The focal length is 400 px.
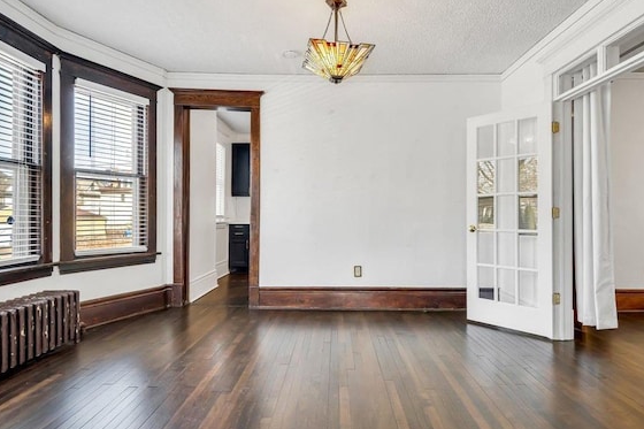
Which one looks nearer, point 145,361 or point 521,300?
point 145,361

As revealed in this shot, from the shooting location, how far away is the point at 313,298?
4.67 m

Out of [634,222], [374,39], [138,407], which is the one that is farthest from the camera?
[634,222]

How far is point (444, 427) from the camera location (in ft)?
6.78

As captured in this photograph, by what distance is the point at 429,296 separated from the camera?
15.1ft

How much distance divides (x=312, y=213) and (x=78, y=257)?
2392 millimetres

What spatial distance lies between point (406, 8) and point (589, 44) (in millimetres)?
1446

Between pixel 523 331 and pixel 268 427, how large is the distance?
2.66 m

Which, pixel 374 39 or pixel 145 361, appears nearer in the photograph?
pixel 145 361

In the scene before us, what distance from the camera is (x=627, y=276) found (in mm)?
4460

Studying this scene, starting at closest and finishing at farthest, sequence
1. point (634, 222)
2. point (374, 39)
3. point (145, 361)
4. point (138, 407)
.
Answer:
point (138, 407) < point (145, 361) < point (374, 39) < point (634, 222)

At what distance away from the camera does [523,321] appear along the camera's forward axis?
12.1 feet

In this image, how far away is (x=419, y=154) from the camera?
4.61 meters

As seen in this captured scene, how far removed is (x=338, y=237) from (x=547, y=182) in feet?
7.33

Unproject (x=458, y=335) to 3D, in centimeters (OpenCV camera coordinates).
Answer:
(125, 110, 365)

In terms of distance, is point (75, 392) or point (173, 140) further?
point (173, 140)

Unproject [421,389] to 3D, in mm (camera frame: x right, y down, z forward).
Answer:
(625, 1092, 2515)

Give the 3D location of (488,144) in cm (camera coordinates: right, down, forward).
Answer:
(169, -72, 400)

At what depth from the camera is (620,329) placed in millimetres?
3785

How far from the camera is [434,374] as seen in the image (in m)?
2.75

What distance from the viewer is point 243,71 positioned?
15.0ft

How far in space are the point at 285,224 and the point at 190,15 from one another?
2.37 m

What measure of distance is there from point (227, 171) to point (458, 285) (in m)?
4.81
